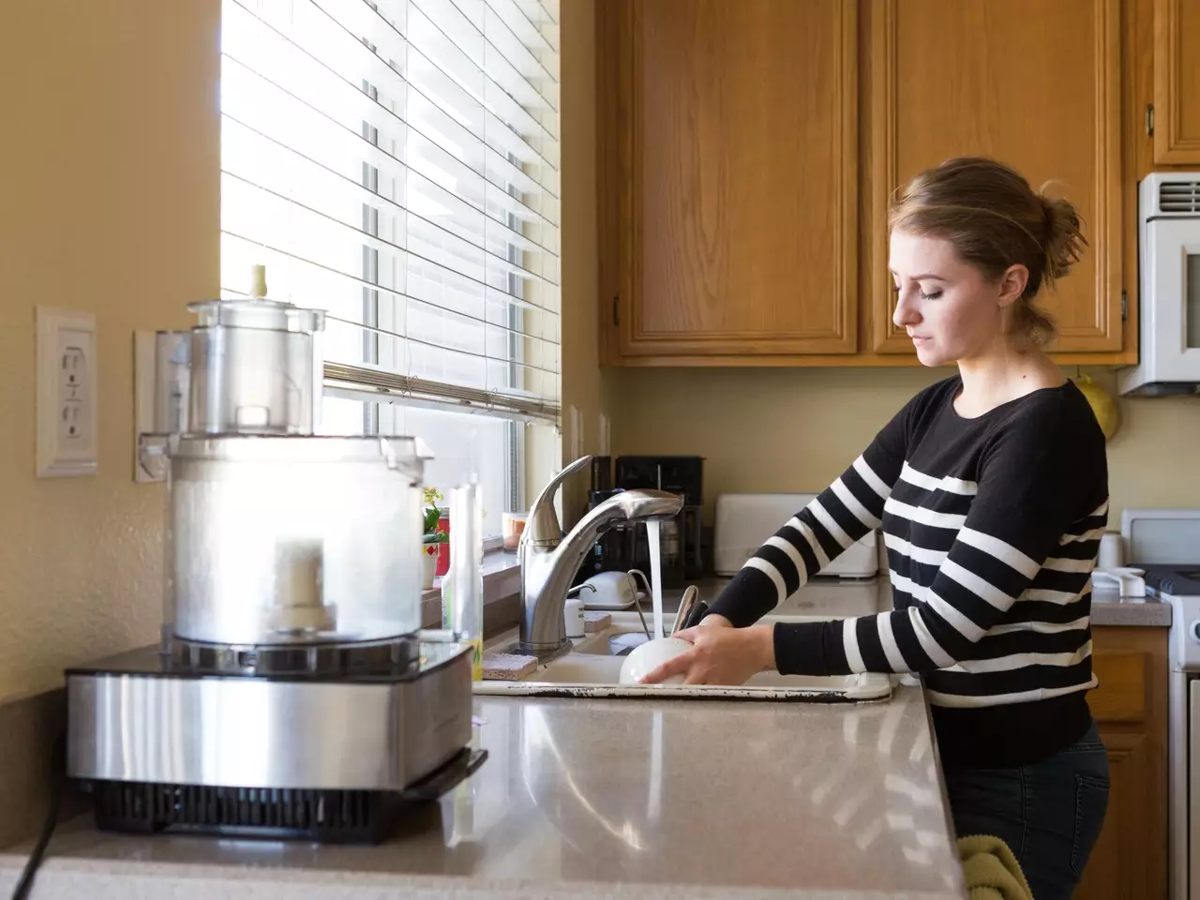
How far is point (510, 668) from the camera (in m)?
1.49
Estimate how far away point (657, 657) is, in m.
1.35
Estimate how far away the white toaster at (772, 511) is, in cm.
276.8
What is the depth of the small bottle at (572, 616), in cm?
179.6
